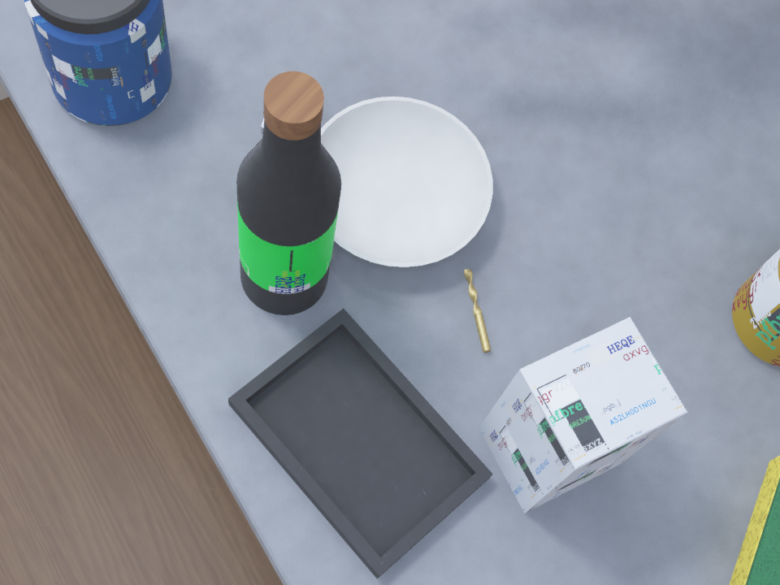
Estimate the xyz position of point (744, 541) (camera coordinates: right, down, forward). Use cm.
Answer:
(23.1, 16.2, 73.6)

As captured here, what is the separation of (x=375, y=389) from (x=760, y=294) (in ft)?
0.860

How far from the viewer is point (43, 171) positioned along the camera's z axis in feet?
5.378

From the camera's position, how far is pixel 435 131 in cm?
80.9

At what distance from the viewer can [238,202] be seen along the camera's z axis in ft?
2.145

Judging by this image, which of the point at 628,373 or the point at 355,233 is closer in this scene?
the point at 628,373

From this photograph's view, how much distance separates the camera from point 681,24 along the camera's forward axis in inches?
35.00

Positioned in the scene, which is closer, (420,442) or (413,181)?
(420,442)

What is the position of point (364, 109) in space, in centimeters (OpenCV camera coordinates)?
(-1.8, -12.9, 79.8)

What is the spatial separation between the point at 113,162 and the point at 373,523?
31.0 centimetres

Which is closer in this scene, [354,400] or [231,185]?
[354,400]

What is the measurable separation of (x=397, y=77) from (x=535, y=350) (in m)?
0.231

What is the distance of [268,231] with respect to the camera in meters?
0.643

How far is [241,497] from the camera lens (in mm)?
717

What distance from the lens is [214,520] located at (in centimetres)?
148.2

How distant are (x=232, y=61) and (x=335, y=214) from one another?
0.746 ft

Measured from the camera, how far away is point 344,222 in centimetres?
78.6
